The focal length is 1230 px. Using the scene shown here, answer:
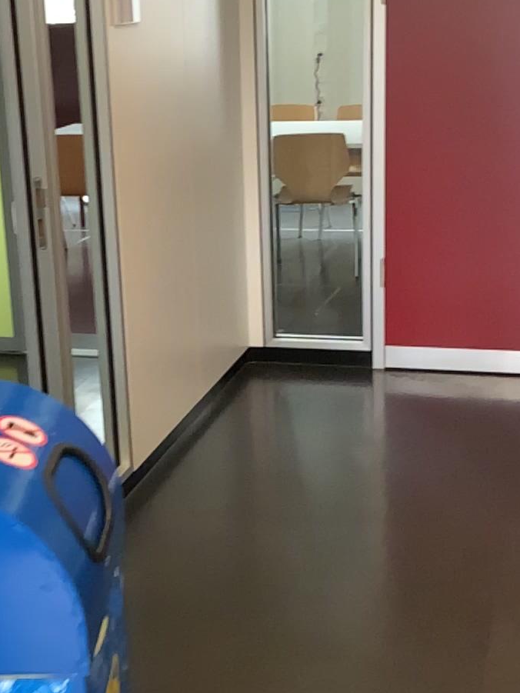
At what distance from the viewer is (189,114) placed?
451 cm

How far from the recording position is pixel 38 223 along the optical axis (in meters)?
3.29

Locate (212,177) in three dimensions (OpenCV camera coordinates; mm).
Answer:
(-184, -652, 4728)

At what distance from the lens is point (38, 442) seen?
1.49 m

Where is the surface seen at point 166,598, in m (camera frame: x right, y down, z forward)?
(-0.25, 0.68, 3.32)

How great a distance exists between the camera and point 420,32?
4.87 meters

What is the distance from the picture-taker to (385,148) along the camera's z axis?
501cm

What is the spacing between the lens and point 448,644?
3.04 metres

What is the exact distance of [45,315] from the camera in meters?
3.34

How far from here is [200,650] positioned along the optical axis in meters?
3.05

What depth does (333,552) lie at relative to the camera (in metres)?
3.57

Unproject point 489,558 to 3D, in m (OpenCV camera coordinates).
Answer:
(0.64, 0.59, 3.50)
